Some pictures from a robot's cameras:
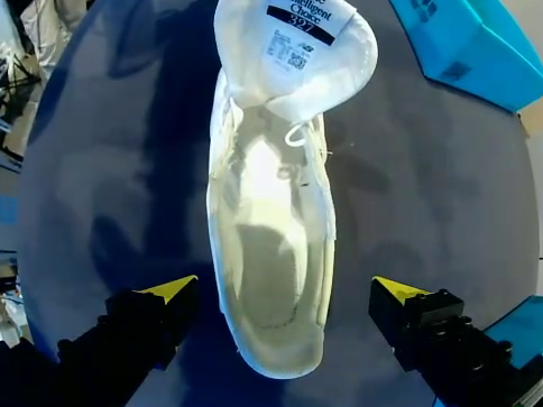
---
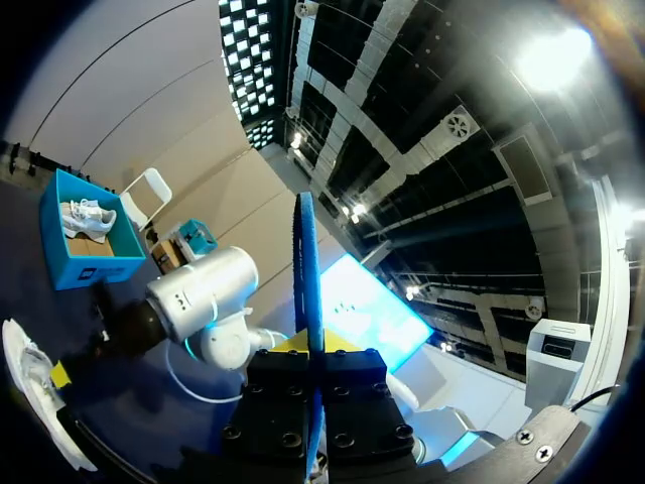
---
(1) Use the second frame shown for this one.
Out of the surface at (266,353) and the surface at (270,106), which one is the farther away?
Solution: the surface at (270,106)
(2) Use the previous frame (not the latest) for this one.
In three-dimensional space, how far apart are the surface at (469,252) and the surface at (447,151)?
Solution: 14.4 centimeters
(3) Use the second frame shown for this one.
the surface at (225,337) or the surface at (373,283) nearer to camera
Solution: the surface at (225,337)
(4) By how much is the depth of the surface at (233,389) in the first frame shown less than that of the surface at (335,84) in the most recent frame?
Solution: 403.8 centimeters
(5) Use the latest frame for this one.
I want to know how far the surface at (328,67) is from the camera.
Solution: 393.1 centimeters
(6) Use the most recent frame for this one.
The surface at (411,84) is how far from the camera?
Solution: 295.7 centimeters
